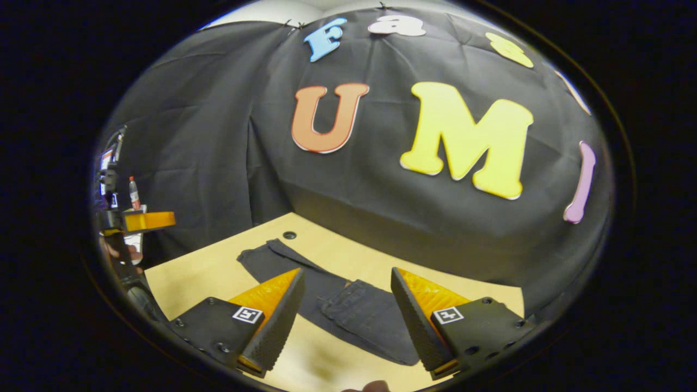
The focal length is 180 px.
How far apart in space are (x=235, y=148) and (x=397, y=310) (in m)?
0.99

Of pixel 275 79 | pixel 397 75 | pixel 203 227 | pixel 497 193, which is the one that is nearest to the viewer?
pixel 497 193

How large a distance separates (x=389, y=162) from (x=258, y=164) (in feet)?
1.95

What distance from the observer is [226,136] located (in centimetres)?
68.3

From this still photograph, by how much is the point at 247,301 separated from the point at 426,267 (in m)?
0.59

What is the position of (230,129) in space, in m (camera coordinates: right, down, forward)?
(-0.611, -0.414, 0.669)

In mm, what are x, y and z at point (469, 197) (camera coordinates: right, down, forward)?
(318, -8, 387)

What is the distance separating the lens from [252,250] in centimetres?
47.7

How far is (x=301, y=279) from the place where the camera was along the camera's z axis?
134mm

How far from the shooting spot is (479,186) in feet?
1.19

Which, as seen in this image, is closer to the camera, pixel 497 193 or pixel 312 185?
pixel 497 193

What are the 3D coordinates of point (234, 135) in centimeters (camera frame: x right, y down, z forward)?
(-57.8, -36.9, 68.1)

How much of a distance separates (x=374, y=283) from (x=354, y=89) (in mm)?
726

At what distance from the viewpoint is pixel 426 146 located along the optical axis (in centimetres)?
42.6

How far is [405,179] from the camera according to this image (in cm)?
47.8

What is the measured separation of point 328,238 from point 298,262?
19.2cm

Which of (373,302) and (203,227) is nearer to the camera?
(373,302)

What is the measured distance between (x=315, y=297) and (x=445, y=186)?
46.7 cm

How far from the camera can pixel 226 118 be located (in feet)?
2.12

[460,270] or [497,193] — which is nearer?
[497,193]

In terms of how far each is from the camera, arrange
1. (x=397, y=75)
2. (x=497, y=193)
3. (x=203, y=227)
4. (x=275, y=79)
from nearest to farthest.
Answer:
1. (x=497, y=193)
2. (x=397, y=75)
3. (x=275, y=79)
4. (x=203, y=227)

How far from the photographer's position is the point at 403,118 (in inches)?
17.54

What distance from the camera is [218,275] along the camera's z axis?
0.34 metres
